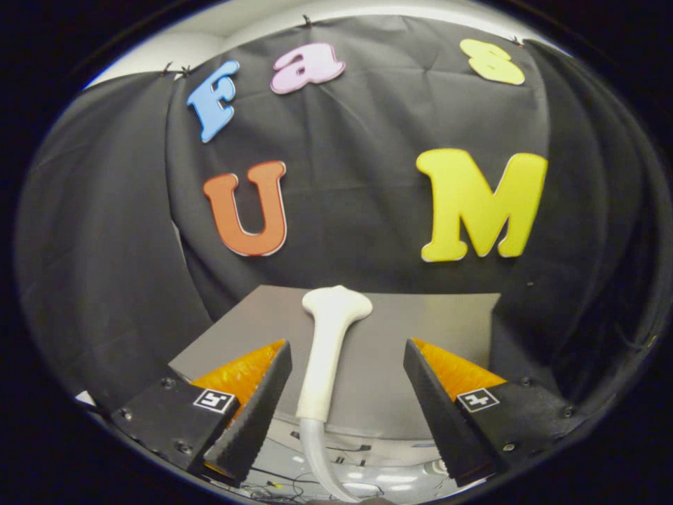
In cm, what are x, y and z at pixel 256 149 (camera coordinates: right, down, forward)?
(-21.8, -31.7, 53.4)

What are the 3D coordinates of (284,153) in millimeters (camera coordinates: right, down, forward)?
(-134, -289, 528)

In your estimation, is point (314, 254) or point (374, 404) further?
point (314, 254)

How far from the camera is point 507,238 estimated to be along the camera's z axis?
478 mm

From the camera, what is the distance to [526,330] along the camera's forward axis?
0.153m

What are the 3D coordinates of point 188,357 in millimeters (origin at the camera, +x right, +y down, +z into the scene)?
(-231, 180, 263)

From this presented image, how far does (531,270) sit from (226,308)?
2.794ft

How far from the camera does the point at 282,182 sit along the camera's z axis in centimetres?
56.1

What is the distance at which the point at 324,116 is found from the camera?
474mm

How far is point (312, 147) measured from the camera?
0.511 meters

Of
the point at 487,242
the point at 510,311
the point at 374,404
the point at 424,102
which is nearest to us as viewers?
the point at 510,311

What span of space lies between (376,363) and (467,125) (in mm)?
613

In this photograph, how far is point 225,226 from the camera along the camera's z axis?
63.4 cm

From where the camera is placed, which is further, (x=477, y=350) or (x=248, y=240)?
(x=248, y=240)

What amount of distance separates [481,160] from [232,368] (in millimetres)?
624

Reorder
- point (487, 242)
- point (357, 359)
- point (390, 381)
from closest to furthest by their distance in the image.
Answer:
1. point (390, 381)
2. point (357, 359)
3. point (487, 242)

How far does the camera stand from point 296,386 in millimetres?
225

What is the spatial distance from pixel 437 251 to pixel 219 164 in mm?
670

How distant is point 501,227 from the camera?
47.6 centimetres

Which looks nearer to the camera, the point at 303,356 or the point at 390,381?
the point at 390,381

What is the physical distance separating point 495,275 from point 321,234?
501mm

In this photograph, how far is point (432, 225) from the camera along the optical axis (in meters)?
0.529
